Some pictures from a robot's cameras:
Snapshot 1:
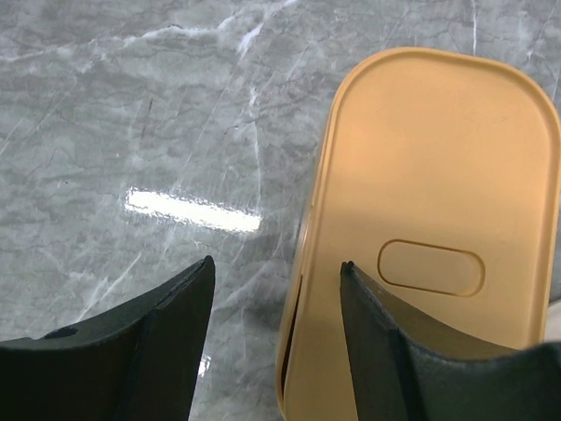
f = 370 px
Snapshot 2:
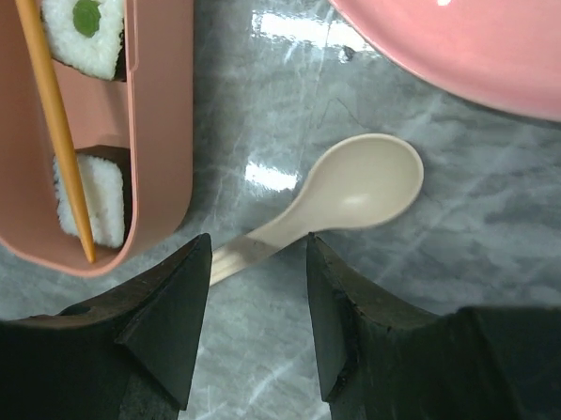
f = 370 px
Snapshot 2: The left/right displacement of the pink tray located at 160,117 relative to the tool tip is 3.6 cm to the left.
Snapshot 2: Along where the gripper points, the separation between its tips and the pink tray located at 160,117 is 2.9 cm.
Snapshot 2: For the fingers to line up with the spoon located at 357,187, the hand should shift 3.8 cm to the right.
